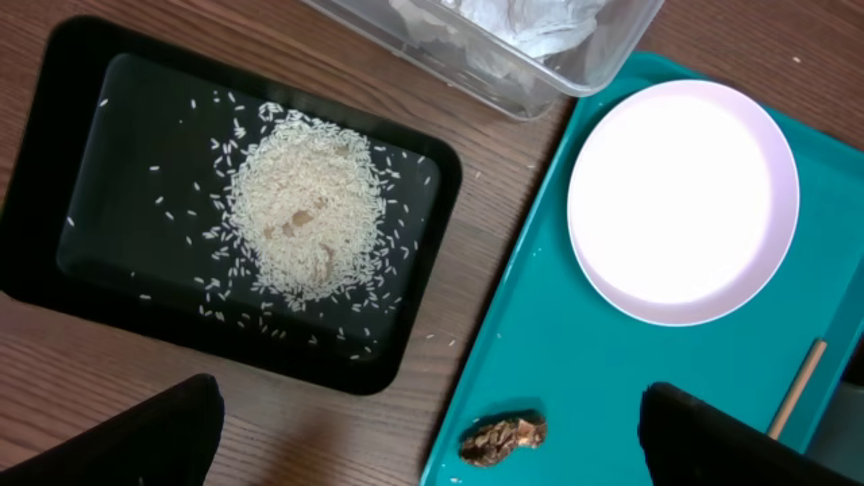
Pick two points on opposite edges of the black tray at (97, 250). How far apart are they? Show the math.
Real size ~ 20.1 cm
Edges: (189, 346), (264, 78)
Size in the image = sqrt((264 - 189)**2 + (346 - 78)**2) = 278 px
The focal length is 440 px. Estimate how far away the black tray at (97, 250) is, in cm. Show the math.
Distance = focal length * real size / size in the image = 440 * 20.1 / 278 = 31.8 cm
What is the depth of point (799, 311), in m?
0.370
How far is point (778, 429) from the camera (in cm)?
37.7
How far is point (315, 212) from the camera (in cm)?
32.3
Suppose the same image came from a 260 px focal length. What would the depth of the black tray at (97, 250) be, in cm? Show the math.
Distance = focal length * real size / size in the image = 260 * 20.1 / 278 = 18.8 cm
